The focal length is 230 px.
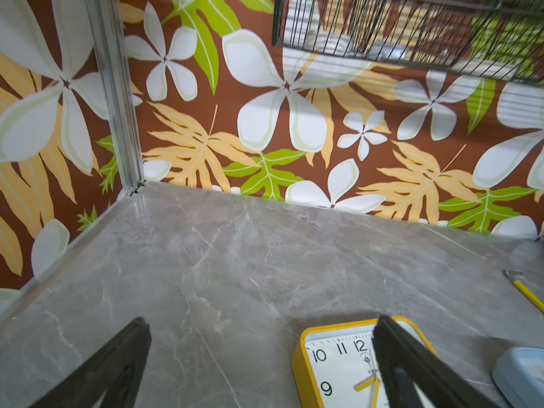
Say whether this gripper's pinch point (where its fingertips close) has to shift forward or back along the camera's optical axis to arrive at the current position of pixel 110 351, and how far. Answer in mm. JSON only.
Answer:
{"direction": "back", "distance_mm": 23}

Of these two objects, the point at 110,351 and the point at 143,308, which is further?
the point at 143,308

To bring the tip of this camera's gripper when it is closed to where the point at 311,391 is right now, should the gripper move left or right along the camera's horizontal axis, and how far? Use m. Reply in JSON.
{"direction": "right", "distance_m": 0.040}

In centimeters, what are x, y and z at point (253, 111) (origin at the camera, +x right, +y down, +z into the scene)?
(-3.8, -17.6, 45.9)

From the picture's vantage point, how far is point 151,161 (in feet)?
1.701

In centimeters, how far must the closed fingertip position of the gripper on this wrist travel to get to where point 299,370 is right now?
17.8

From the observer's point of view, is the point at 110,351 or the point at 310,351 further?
the point at 310,351

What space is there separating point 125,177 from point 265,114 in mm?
341

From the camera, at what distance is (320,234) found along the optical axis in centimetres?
44.6

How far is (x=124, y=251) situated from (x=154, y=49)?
339mm

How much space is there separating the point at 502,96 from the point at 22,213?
0.794m

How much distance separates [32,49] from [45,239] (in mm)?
248

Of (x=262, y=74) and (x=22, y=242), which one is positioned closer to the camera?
(x=22, y=242)

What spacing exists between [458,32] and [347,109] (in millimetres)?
185

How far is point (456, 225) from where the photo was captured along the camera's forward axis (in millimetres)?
581

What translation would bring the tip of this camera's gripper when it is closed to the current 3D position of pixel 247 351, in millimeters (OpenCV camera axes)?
(-24, 106, 163)

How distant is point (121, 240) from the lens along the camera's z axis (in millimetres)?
353

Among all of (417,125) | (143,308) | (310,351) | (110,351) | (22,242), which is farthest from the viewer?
(417,125)

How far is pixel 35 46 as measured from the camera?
27.8cm

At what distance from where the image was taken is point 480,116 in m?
0.455

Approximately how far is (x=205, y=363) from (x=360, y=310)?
21.2 centimetres

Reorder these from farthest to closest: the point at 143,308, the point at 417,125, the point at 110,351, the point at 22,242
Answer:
the point at 417,125 > the point at 22,242 > the point at 143,308 > the point at 110,351

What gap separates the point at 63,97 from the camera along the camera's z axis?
330 mm

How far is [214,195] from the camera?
49.7 cm

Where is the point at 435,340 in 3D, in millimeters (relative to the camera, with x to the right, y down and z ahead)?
(211, 166, 311)

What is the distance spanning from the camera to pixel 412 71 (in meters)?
0.419

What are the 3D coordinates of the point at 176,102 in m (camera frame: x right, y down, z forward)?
(-0.195, -0.194, 0.452)
